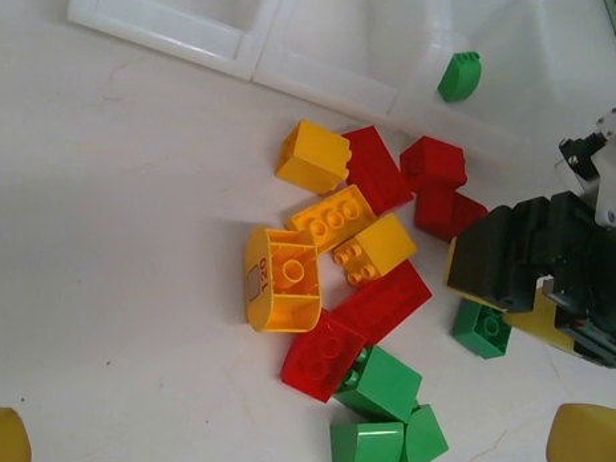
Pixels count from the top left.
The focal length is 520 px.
Q: Width across one of the legos, please. [cm]
A: Somewhere near 3.2 cm.
Q: From where this photo was taken, how far away is the legos in cm?
A: About 33.8 cm.
